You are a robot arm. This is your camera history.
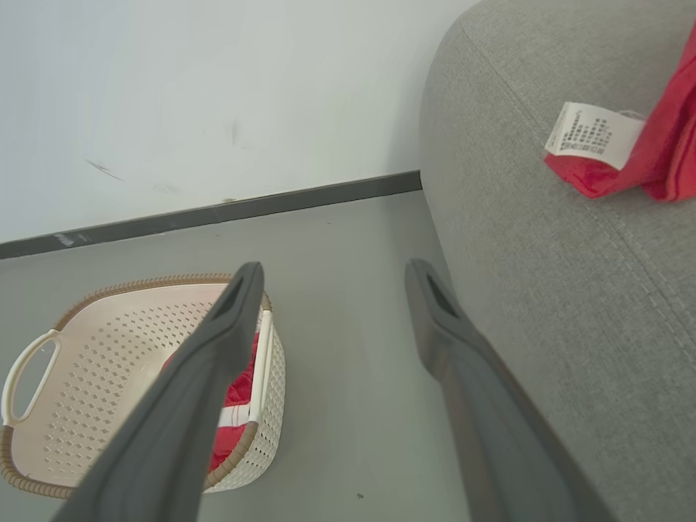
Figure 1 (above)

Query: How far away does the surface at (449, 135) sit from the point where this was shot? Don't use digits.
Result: Three hundred forty-one millimetres
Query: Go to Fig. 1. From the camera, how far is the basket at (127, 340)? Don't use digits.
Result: Four hundred eighty millimetres
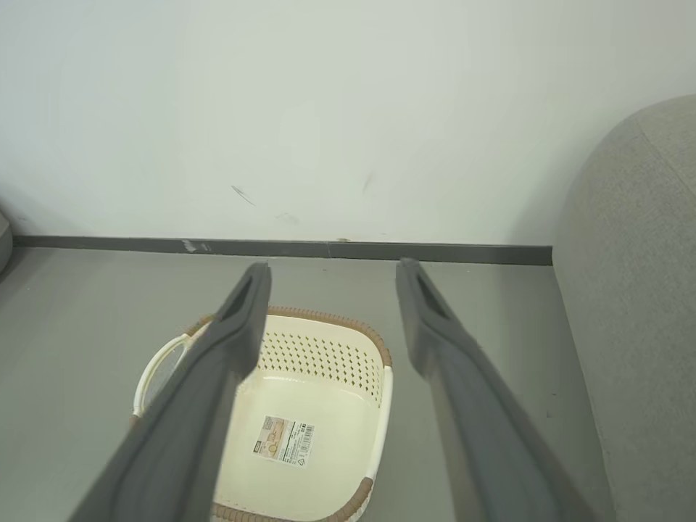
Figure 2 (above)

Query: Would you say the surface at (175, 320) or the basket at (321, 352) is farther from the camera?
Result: The surface at (175, 320)
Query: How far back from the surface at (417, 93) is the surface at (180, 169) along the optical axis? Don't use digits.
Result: One hundred seventy-five millimetres
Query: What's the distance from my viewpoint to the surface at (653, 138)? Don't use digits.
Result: Three hundred thirty-eight millimetres
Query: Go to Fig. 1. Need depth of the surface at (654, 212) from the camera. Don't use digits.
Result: One hundred sixty-eight millimetres
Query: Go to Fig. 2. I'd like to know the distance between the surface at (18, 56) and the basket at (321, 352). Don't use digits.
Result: Seven hundred millimetres
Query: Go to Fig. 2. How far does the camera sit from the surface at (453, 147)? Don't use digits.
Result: Five hundred eighteen millimetres
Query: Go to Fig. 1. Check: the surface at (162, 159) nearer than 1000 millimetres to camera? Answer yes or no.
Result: Yes
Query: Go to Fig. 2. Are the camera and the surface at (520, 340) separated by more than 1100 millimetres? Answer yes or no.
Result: No
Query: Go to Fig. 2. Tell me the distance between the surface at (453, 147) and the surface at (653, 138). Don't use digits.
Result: Two hundred twenty-seven millimetres
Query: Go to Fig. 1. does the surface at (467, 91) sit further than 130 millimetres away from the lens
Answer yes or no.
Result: Yes
